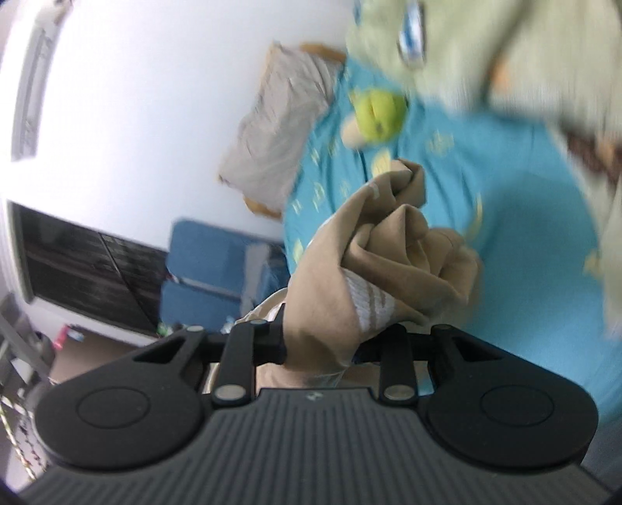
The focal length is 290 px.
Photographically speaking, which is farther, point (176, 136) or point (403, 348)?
point (176, 136)

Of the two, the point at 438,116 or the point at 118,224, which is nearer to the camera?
the point at 438,116

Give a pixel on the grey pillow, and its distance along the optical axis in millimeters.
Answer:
(280,128), 1075 millimeters

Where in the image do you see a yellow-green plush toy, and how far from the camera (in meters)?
(377, 113), 0.520 meters

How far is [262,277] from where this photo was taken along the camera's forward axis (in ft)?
4.136

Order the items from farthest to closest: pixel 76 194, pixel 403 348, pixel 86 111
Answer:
pixel 76 194 → pixel 86 111 → pixel 403 348

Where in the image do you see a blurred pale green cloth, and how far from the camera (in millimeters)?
(486, 51), 157 millimeters

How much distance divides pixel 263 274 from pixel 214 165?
59.1 centimetres

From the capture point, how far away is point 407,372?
0.213 ft

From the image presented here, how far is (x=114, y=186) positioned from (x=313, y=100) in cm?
114.5

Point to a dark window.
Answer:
[86, 272]

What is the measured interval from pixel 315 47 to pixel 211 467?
1.291 m

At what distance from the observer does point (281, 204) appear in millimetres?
1245

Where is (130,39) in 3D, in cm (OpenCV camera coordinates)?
(-89.4, -97.7, 90.7)

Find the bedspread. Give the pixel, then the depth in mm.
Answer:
(525, 218), 246 mm

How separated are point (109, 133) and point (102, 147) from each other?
87 mm

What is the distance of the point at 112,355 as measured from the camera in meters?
1.697

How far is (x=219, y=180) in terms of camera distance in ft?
4.131

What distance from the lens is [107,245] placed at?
153.5cm

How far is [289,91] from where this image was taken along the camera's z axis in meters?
1.020

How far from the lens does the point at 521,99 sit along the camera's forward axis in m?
0.166

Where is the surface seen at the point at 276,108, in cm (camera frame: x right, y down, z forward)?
(-16.1, -54.4, 107.2)
